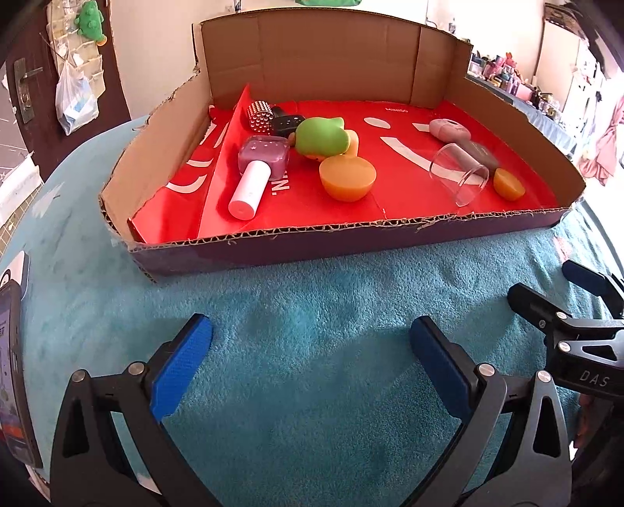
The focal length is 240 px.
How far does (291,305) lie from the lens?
11.5cm

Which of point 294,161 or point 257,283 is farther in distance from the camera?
point 294,161

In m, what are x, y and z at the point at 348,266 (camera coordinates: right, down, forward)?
(0.021, 0.010, 0.129)

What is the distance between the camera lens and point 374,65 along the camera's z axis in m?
0.24

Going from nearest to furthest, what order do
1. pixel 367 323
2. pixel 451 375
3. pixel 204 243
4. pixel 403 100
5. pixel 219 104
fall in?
pixel 451 375
pixel 204 243
pixel 367 323
pixel 219 104
pixel 403 100

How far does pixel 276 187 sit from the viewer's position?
0.534 feet

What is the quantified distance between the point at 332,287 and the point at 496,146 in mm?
280

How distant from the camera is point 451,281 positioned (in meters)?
0.12

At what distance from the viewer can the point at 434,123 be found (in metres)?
0.22

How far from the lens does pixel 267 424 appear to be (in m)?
0.08

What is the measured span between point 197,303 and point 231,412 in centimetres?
5.7

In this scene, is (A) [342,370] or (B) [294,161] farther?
(B) [294,161]

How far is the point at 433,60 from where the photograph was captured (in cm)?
23.0

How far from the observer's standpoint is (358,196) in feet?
0.48

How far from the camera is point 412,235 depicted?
107 mm

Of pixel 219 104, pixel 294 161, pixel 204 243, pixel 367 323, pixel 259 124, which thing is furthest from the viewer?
pixel 219 104

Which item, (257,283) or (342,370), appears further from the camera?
(257,283)

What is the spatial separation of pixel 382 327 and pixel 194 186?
0.16m

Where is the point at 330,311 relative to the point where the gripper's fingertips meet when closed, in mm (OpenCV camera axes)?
(10, -5, -17)

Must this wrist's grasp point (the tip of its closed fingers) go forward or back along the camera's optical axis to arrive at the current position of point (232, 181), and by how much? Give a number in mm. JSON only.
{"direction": "forward", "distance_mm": 23}

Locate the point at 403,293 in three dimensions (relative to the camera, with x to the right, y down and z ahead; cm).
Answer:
(5.0, 2.3, 11.9)

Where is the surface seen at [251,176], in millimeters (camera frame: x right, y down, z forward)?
(-36, -45, 142)

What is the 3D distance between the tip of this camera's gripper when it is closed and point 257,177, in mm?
86

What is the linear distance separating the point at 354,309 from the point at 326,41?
30.1cm

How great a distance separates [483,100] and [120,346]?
1.414ft

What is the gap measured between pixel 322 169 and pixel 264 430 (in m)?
0.15

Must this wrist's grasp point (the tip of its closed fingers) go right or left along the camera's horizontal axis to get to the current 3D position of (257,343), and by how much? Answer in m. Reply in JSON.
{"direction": "left", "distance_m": 0.024}
